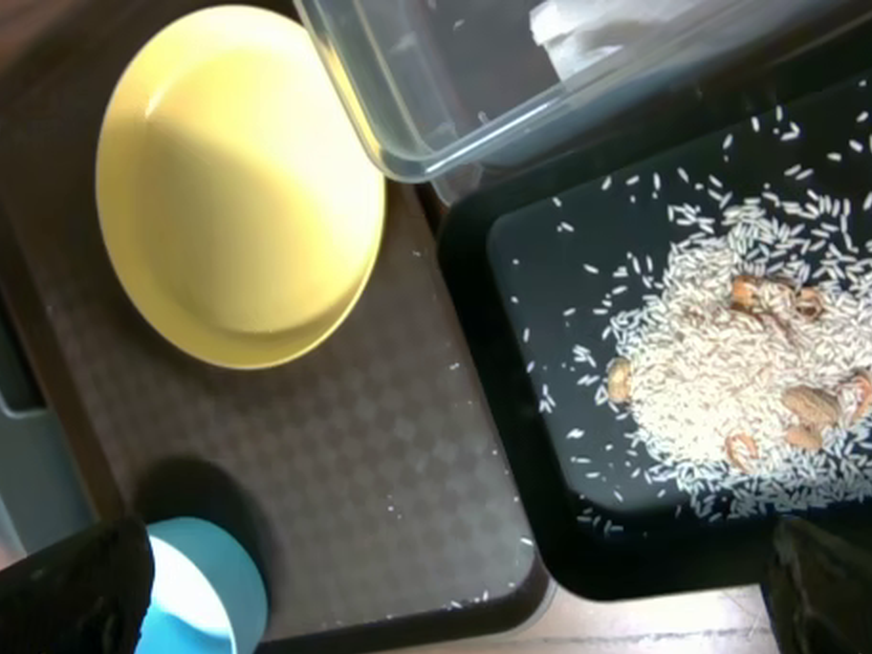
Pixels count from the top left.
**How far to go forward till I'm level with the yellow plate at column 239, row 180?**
27.4 centimeters in the pointing direction.

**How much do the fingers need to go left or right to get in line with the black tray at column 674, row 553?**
Roughly 10.4 centimeters to the right.

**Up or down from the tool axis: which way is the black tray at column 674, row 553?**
Move the gripper down.

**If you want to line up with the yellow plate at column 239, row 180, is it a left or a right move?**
The yellow plate at column 239, row 180? left.

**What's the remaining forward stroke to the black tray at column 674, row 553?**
Something like 15.1 centimeters.

